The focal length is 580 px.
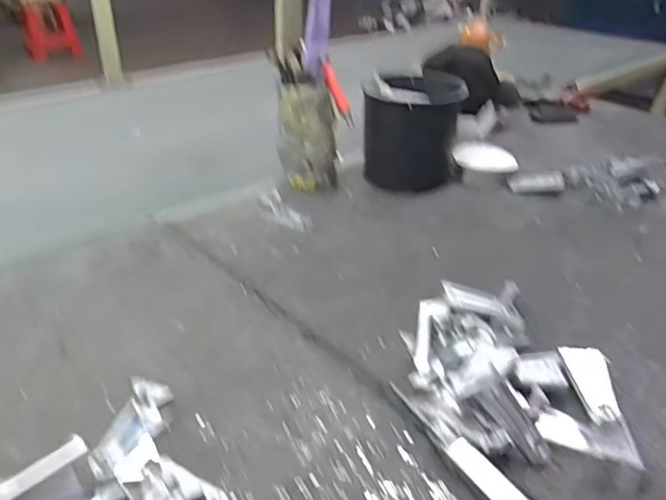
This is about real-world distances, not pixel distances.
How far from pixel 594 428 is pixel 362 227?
47.0 cm

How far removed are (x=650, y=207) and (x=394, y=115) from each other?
47.1 cm

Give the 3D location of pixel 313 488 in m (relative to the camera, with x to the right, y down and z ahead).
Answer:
(-0.018, 0.215, 0.523)

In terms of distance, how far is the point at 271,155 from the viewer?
1090mm

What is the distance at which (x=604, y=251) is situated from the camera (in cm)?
87.3

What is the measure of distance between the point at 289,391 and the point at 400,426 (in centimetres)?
12.4

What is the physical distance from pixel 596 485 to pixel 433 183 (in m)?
0.659

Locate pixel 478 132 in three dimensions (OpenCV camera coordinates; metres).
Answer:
(0.293, -0.237, 1.169)

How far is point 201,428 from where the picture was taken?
0.575 metres

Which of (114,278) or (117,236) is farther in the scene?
(117,236)

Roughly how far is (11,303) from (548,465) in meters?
0.663

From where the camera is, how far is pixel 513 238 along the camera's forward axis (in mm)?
925

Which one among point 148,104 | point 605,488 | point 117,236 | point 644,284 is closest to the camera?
point 605,488

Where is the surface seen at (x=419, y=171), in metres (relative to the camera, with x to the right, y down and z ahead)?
(0.156, -0.143, 1.051)

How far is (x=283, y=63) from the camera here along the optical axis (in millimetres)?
980

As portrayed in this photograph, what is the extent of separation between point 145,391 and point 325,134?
22.51 inches

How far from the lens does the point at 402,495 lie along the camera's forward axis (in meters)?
0.518

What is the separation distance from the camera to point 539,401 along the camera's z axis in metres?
0.574

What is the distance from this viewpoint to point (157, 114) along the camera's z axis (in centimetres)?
138.1

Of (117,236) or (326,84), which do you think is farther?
(326,84)

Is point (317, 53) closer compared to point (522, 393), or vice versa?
point (522, 393)

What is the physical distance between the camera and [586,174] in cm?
106.9

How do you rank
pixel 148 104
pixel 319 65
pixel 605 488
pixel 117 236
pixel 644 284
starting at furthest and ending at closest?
pixel 148 104 > pixel 319 65 > pixel 117 236 > pixel 644 284 > pixel 605 488
